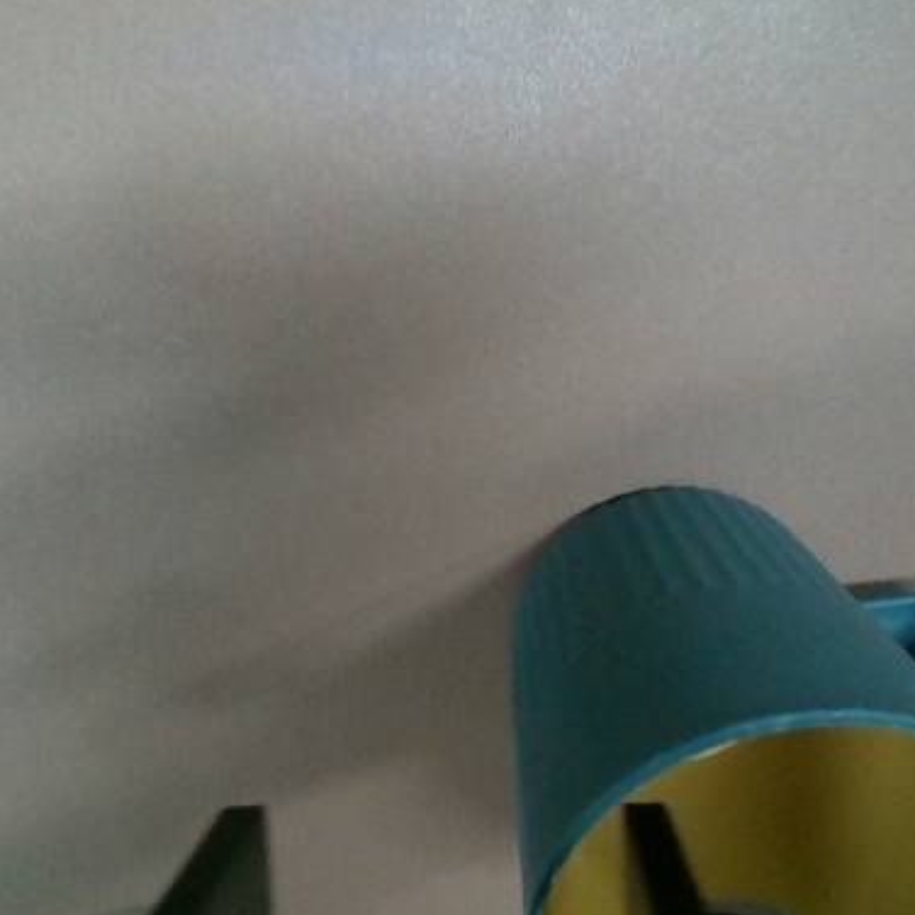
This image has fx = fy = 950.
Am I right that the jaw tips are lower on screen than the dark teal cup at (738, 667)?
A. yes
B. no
A
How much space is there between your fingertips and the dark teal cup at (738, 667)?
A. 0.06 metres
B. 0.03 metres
A
